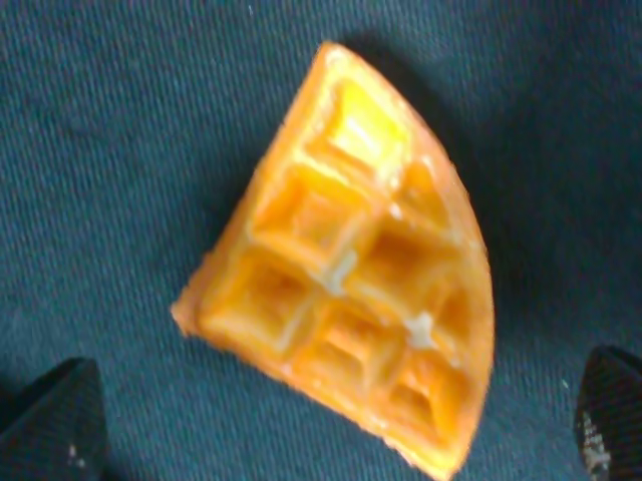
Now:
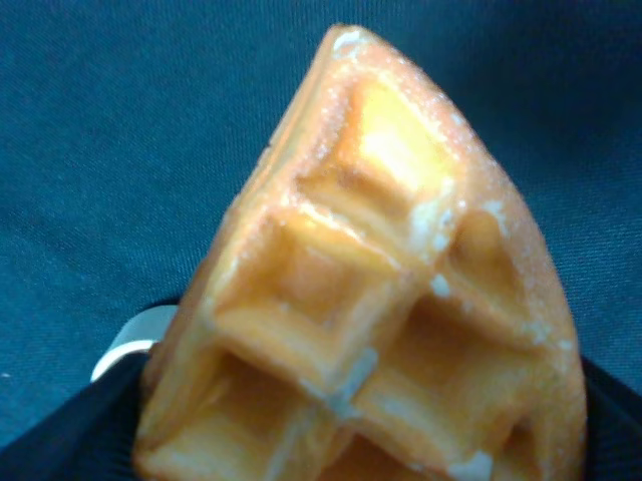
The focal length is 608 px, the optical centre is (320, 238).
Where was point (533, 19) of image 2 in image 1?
out of view
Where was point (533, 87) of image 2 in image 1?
out of view
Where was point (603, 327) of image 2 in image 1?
out of view
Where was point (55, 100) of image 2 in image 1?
out of view
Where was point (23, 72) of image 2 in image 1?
out of view
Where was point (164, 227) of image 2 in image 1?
out of view
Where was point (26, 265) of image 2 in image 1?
out of view
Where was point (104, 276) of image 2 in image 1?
out of view
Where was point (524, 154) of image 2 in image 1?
out of view
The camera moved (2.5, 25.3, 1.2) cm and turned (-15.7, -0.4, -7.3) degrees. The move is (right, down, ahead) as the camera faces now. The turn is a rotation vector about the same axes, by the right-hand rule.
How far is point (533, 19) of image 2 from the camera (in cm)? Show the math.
In image 1: out of view, so can't triangulate
Estimated depth ≈ 24.4 cm
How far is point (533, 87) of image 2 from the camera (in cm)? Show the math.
In image 1: out of view, so can't triangulate
Estimated depth ≈ 25.2 cm
